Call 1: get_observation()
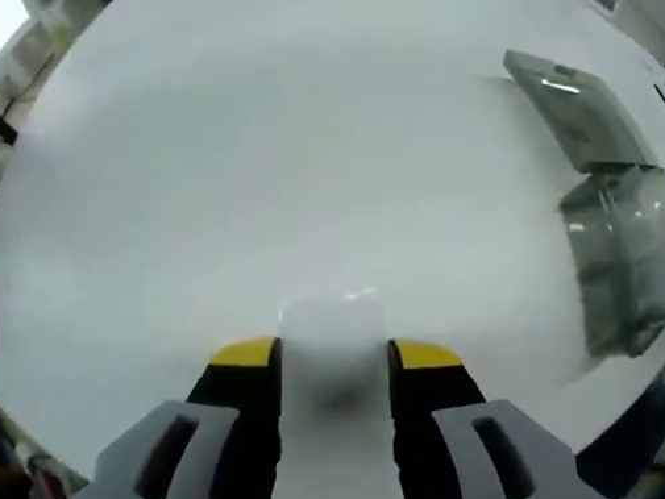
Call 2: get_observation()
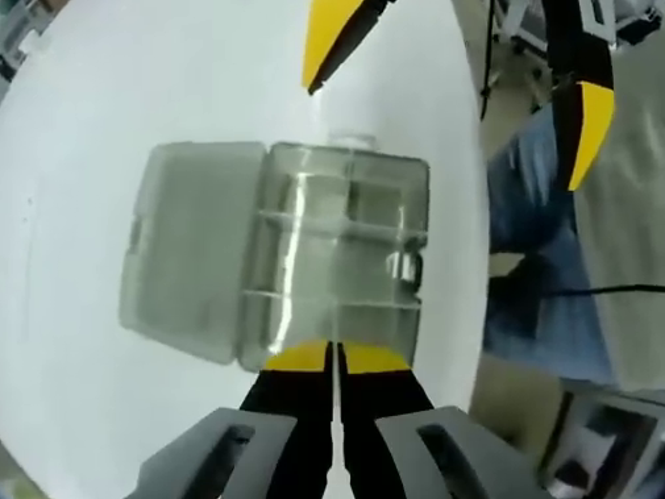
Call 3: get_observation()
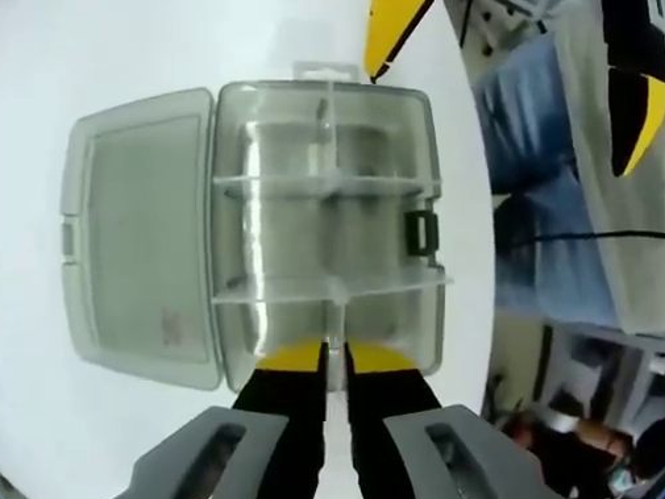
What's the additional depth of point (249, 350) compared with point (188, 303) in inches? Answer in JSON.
{"value_in": 0.9}
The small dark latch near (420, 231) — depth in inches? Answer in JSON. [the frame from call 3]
{"value_in": 6.0}
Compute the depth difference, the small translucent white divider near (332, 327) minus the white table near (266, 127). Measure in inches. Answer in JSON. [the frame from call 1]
{"value_in": -1.2}
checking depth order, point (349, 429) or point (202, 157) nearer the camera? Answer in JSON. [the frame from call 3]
{"value": "point (202, 157)"}
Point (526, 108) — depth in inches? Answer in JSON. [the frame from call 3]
{"value_in": 9.4}
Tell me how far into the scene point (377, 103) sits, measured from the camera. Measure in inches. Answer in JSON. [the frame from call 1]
{"value_in": 6.5}
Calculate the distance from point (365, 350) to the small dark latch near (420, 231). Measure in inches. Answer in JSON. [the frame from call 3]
{"value_in": 3.1}
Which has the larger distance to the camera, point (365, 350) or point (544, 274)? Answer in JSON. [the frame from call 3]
{"value": "point (544, 274)"}
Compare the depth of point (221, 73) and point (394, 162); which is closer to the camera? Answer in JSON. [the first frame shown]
{"value": "point (394, 162)"}
